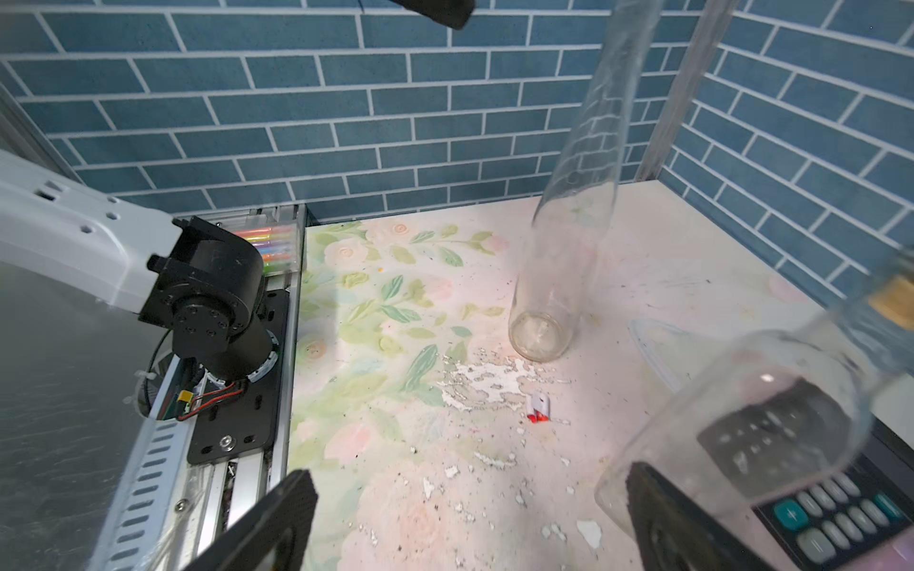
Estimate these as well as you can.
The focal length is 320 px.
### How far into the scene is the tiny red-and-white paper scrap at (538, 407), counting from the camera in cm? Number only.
33.4

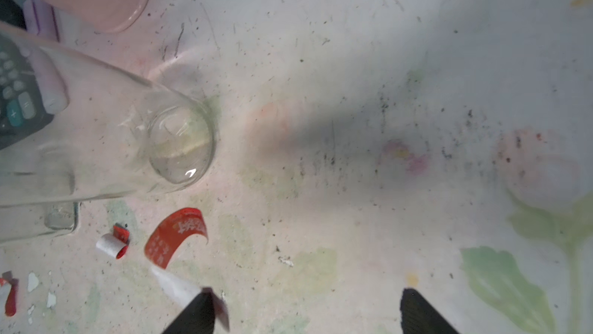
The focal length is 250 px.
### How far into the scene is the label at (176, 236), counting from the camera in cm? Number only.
21.2

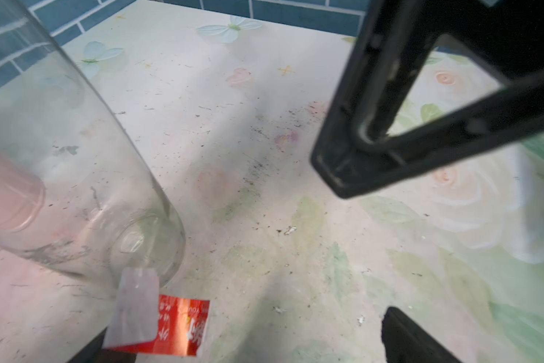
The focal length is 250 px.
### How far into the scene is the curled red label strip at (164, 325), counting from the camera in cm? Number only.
8.5

